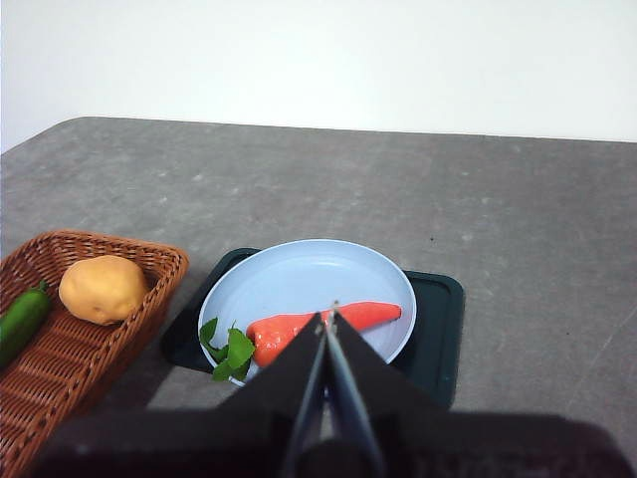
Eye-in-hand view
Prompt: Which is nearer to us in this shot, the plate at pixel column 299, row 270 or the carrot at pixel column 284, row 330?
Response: the carrot

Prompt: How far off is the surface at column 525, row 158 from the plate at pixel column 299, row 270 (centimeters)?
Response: 39.0 cm

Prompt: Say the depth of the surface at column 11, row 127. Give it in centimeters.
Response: 103.1 cm

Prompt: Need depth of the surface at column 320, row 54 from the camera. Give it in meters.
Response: 0.730 m

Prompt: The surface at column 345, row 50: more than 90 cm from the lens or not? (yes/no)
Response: no

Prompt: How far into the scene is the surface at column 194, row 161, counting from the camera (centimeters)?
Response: 74.2 cm

